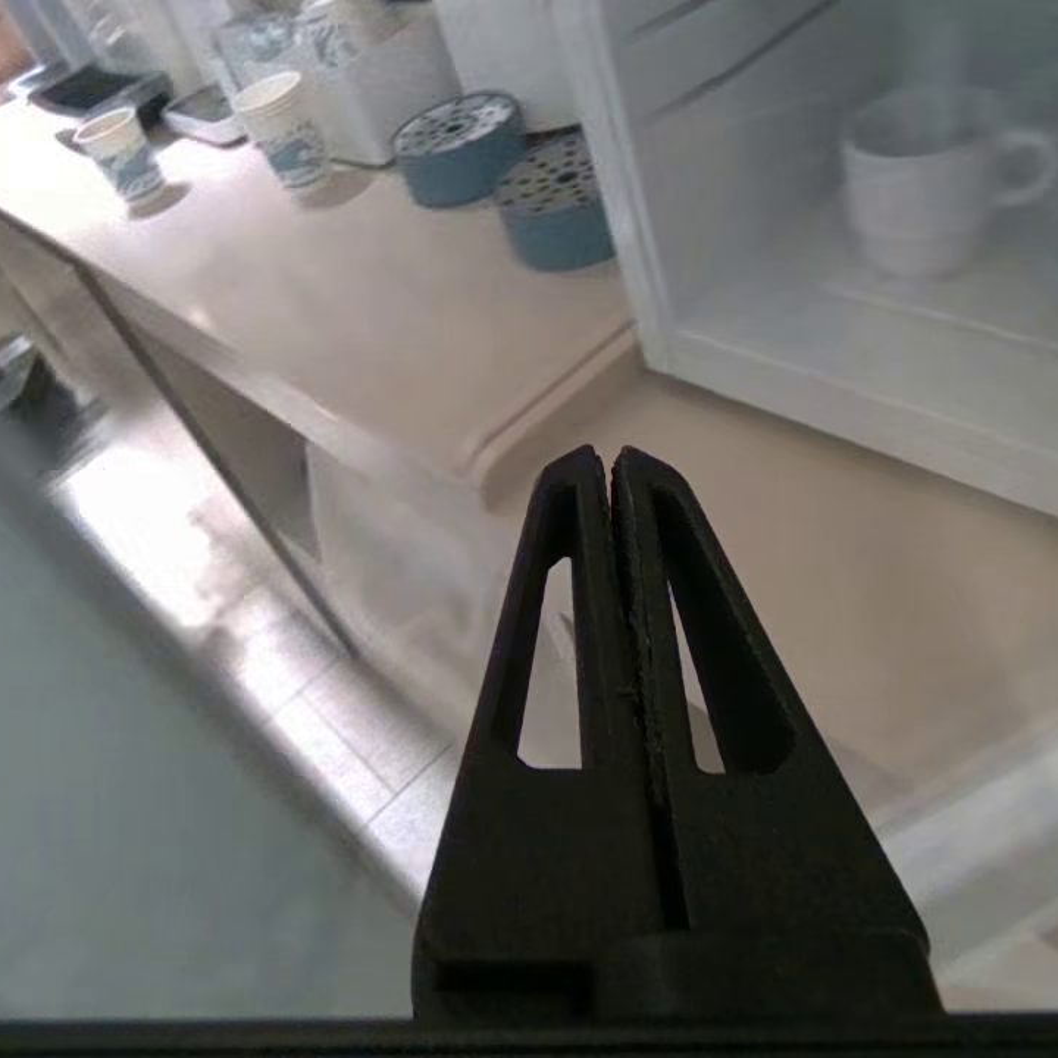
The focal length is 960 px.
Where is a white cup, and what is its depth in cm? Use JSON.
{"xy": [927, 144], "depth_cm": 48.7}
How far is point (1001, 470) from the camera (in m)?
0.435
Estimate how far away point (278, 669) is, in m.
1.877
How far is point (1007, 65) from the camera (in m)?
0.491
